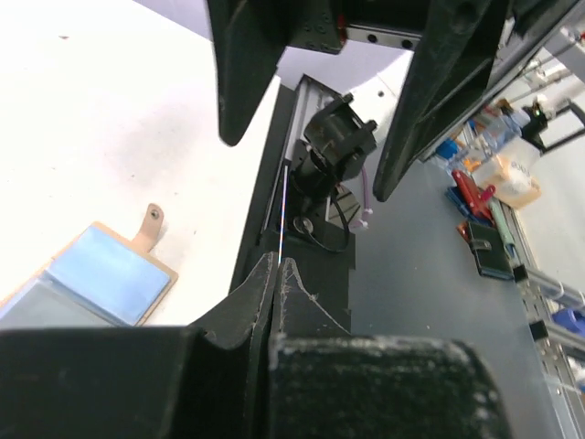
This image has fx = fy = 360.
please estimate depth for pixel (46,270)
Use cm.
32.4 centimetres

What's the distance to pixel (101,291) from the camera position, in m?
0.334 metres

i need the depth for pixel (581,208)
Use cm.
214.8 centimetres

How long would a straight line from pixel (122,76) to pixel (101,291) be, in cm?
33.0 centimetres

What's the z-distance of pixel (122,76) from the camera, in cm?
50.8 centimetres

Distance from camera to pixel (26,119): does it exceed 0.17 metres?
Yes

